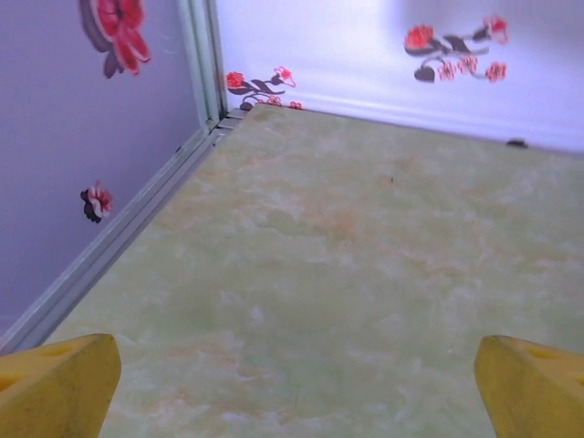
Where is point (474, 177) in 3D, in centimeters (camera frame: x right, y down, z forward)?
(19.7, -4.5, 38.6)

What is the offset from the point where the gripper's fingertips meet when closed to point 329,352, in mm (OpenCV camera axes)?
(25, 62, 149)

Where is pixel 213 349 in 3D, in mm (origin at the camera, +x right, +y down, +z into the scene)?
(-53, 89, 245)

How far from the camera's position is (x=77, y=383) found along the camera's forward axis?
3.09 inches

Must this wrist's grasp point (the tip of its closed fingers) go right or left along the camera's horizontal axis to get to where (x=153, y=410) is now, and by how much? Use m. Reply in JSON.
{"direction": "left", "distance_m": 0.085}

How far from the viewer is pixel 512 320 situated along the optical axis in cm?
26.2

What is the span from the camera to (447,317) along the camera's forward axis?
0.26 metres

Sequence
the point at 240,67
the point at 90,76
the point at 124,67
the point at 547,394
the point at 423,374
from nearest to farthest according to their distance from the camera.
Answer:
the point at 547,394 → the point at 423,374 → the point at 90,76 → the point at 124,67 → the point at 240,67

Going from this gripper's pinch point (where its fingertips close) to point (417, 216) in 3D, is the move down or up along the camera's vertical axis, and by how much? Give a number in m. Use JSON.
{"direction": "up", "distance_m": 0.032}

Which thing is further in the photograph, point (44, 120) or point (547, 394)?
point (44, 120)

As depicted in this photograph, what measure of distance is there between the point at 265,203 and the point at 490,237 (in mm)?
210

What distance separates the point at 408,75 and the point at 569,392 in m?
0.42

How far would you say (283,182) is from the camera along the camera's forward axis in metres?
0.38

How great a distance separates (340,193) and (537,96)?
0.25 m

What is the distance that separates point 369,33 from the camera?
41.1 cm

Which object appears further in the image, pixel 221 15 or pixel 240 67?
pixel 240 67

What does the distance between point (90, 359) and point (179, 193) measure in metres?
0.29

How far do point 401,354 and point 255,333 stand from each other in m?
0.10

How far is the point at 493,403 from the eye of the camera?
8.7 cm

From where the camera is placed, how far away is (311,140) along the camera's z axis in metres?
0.44

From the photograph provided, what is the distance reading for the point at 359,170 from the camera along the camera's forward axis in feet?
1.29

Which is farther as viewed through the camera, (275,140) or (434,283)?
(275,140)

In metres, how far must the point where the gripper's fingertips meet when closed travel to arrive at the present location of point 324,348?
0.16

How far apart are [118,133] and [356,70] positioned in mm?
287

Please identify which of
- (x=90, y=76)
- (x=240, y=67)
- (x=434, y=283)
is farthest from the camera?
(x=240, y=67)

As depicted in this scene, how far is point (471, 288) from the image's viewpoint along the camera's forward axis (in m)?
0.28

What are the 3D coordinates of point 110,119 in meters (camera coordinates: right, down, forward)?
(-0.184, -0.101, 0.362)
